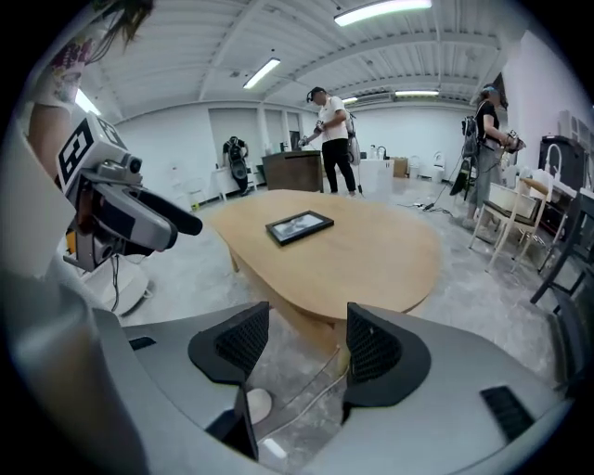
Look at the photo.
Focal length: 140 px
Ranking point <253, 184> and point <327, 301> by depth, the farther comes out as point <253, 184>.
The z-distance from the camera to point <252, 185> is 12.4 feet.
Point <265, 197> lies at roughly 2.6 feet from the camera.
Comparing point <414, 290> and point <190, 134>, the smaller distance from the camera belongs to point <414, 290>.
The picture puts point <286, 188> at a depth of 5.7 feet.
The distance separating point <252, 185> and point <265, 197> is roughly 11.4 feet.
